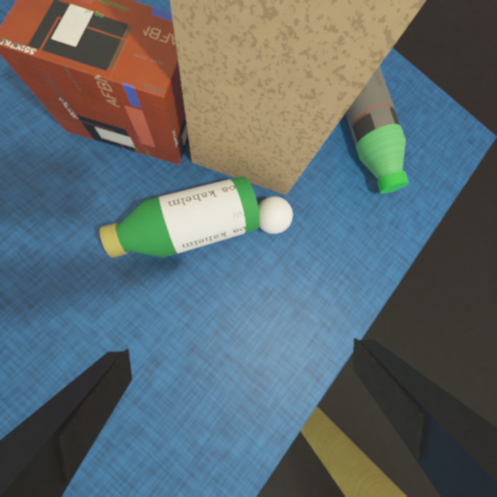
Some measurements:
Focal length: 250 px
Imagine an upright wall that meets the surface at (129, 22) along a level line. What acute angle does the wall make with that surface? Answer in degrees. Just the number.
90

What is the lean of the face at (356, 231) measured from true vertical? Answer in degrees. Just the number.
90

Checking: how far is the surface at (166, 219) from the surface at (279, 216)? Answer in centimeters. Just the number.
10.9

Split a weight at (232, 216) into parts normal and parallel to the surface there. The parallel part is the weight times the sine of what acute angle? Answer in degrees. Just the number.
35

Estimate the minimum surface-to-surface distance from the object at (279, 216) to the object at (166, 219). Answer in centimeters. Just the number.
0.4

